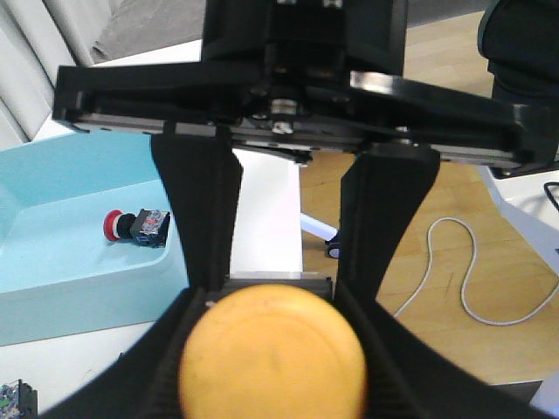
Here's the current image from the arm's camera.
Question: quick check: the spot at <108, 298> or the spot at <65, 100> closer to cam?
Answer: The spot at <65, 100>

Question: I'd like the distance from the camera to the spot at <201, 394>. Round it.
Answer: 3 inches

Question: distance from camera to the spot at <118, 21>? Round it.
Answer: 47 inches

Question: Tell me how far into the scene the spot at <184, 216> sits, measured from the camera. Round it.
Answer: 5 inches

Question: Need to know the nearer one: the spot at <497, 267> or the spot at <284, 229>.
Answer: The spot at <284, 229>

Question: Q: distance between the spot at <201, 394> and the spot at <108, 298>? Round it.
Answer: 14 inches

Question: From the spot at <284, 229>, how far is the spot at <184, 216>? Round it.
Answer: 14 inches

